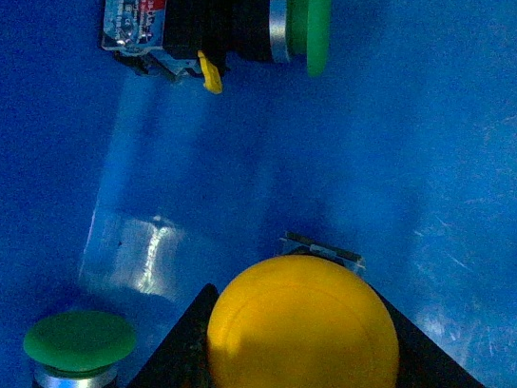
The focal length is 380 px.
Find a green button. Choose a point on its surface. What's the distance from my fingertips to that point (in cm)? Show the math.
Where the fingertips would meet: pixel (279, 289), depth ≈ 10.2 cm
Green button: pixel (86, 340), depth ≈ 13.2 cm
Ahead = object depth - fingertip depth = 13.2 - 10.2 = 3.0 cm
Right of the fingertips ≈ -6.5 cm
Down from the fingertips ≈ 2.5 cm
Distance = √(ahead² + right² + down²) = √(3.0² + (-6.5)² + 2.5²) = 7.6 cm
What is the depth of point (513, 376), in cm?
13.6
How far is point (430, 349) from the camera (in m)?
0.076
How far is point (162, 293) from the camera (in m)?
0.153
